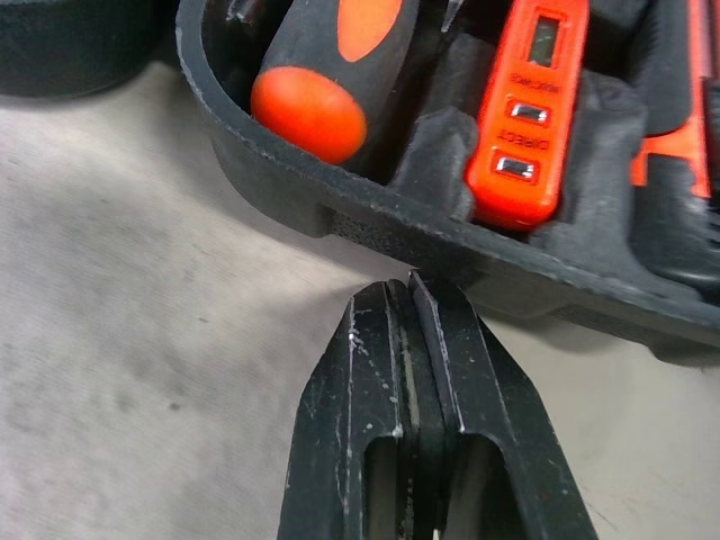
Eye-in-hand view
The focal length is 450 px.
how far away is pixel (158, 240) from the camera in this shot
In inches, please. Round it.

The camera is 4 inches from pixel (158, 240).

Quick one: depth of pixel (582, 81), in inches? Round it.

4 inches.

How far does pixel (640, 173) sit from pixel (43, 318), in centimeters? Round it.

About 13 centimeters apart.

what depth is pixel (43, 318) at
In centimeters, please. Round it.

That's 9 centimeters.

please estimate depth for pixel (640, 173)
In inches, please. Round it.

Depth: 4 inches.

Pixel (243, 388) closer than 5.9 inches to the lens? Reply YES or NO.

YES

